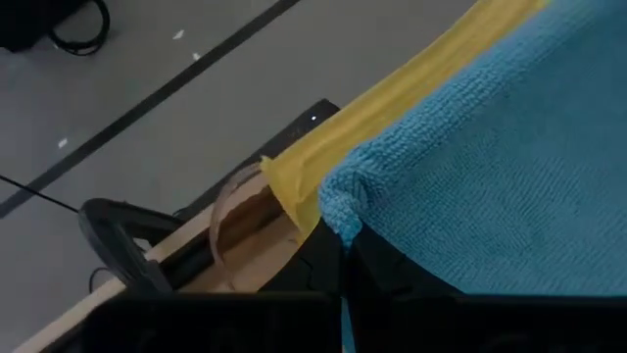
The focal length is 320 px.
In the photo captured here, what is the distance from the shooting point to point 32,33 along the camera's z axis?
1.710m

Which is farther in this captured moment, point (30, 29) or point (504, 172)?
point (30, 29)

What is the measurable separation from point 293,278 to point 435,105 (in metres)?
0.083

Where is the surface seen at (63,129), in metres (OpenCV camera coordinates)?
(-1.300, -0.255, 1.611)

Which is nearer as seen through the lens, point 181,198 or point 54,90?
point 181,198

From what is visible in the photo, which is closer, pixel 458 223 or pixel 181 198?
pixel 458 223

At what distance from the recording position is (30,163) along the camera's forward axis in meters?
1.589

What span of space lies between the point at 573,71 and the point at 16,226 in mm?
2055

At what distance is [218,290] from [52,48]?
2276mm

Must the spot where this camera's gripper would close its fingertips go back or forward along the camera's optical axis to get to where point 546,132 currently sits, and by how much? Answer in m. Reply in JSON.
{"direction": "forward", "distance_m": 0.023}

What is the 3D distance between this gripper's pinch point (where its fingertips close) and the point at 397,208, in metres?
0.023

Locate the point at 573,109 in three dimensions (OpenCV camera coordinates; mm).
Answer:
(110, -30, 134)

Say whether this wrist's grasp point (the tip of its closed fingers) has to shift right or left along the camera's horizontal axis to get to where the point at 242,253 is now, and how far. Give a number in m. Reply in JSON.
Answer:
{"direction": "left", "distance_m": 0.065}

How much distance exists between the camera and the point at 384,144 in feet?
0.353

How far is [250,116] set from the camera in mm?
1376

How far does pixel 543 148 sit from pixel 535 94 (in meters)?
0.023

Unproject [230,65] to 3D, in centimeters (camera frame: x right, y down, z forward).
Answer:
(-40.2, -53.7, 148.6)

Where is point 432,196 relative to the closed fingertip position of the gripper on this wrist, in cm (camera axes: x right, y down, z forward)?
(3.5, -1.2, 1.3)

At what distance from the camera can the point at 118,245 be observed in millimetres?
221

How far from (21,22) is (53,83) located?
0.321 m

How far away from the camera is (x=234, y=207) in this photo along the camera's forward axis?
9.26 inches

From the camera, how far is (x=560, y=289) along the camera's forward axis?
0.131 meters

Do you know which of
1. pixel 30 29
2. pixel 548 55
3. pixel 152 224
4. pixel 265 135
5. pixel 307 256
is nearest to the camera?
pixel 307 256

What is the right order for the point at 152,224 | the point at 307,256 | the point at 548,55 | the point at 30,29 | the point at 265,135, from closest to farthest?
the point at 307,256, the point at 548,55, the point at 152,224, the point at 265,135, the point at 30,29

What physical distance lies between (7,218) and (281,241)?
1944 millimetres

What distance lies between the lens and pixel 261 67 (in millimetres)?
1439

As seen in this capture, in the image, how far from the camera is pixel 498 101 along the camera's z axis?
0.120 m
